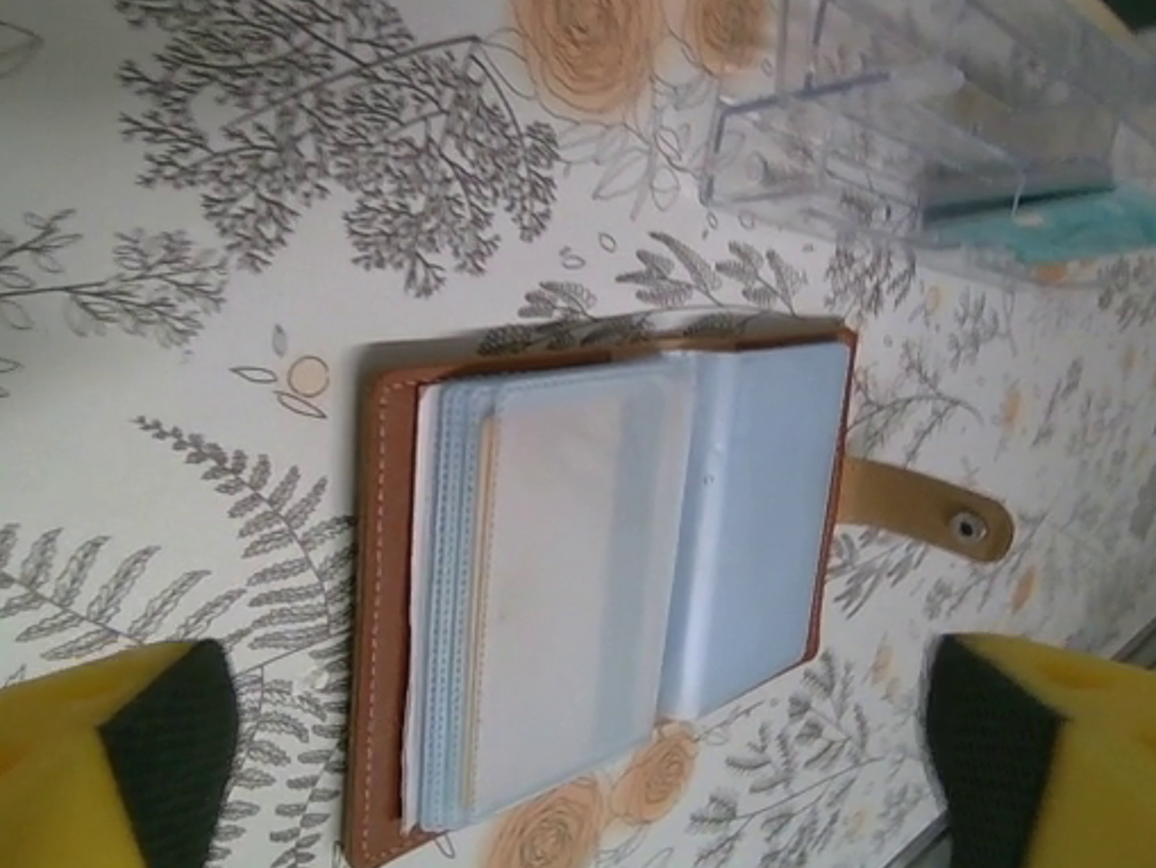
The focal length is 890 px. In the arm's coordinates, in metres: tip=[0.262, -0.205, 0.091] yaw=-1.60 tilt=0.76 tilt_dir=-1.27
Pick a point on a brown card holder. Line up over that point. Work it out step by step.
Brown card holder: at (905, 501)
Spot straight below the gripper: (268, 482)
Offset right in the image ~ 0.186 m
Offset up in the image ~ -0.051 m
Image right, in the arm's axes = (cos(yaw), sin(yaw)) = (cos(-1.60), sin(-1.60)) = (-0.029, -1.000)
Image up, in the arm's axes = (-sin(yaw), cos(yaw)) = (1.000, -0.029)
Move = offset right * image right + offset up * image up = 0.186 * (-0.029, -1.000) + (-0.051) * (1.000, -0.029) = (-0.056, -0.185) m
New position = tip + move = (0.262, -0.205) + (-0.056, -0.185) = (0.206, -0.390) m
Distance to move = sqrt((-0.056)**2 + (-0.185)**2) = 0.193 m
Lined up before the move (within 0.02 m)? 0.193 >= 0.02, so no
